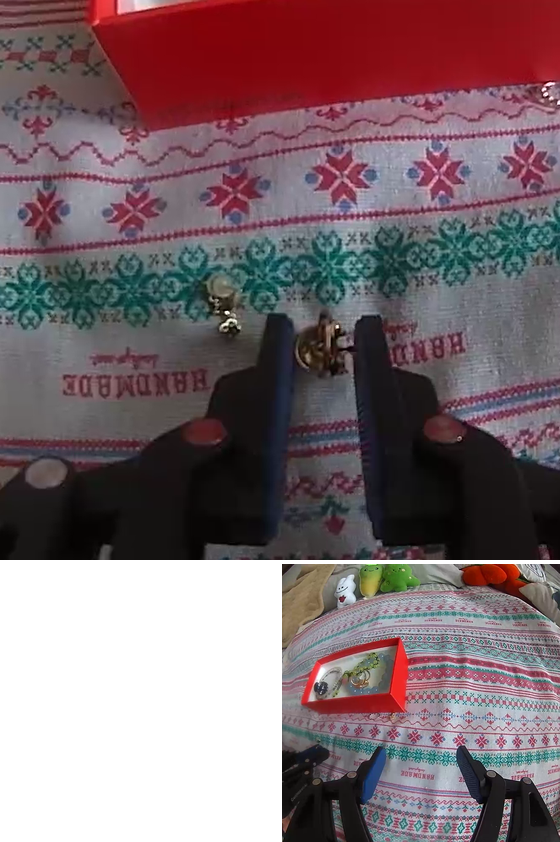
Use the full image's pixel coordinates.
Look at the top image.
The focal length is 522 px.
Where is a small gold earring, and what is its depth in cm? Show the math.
Pixel: (316, 345)
Edge pixels: (306, 368), (345, 330)
Apparent span = √((345 − 306)² + (368 − 330)²) = 54 px
Physical span ≈ 1.4 cm
Depth = focal length × physical span / apparent span = 522 × 1.4 / 54 = 13.5 cm
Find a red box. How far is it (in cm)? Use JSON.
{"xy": [395, 41], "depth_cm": 12.7}
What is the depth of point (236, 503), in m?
0.069
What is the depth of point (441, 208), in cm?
14.5
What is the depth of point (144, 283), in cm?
13.2
